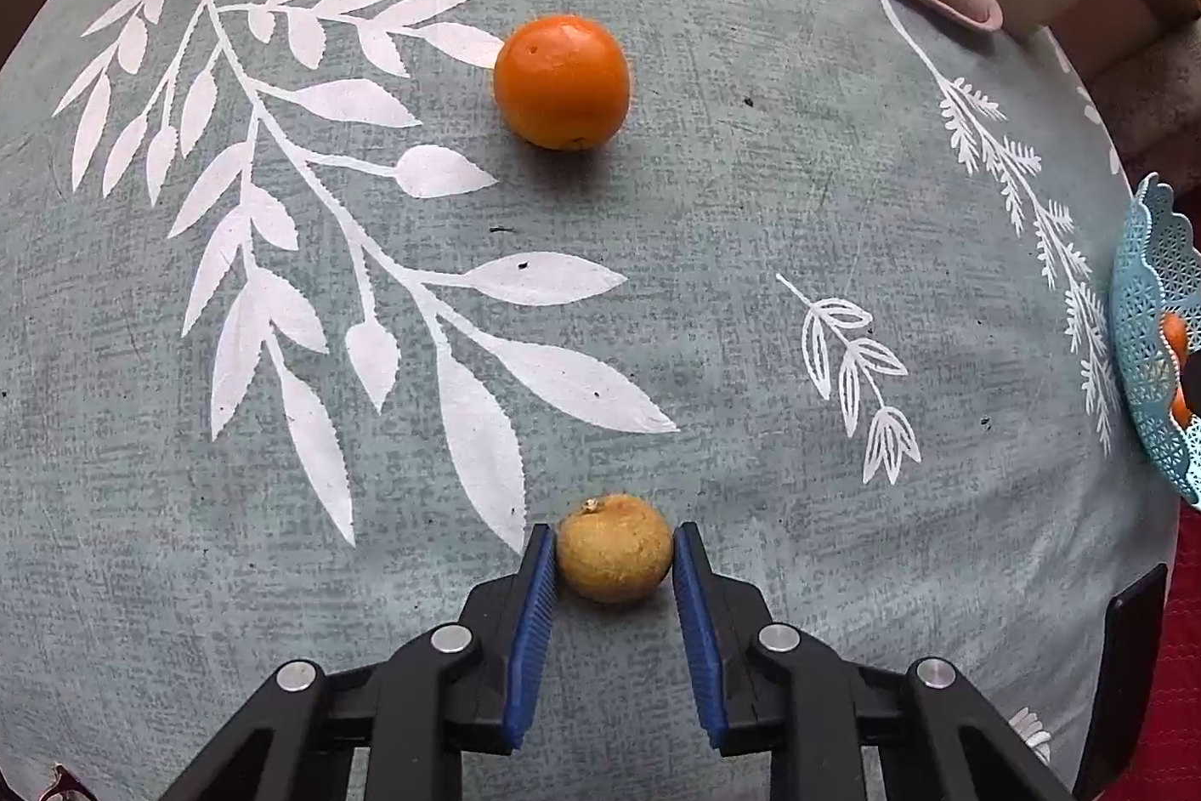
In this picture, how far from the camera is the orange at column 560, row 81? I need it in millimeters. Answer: about 111 millimeters
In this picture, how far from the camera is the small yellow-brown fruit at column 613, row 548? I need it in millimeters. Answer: about 110 millimeters
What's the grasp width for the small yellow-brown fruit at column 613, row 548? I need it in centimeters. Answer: about 2.7 centimeters
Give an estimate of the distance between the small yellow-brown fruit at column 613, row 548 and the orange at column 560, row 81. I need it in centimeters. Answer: about 11.2 centimeters
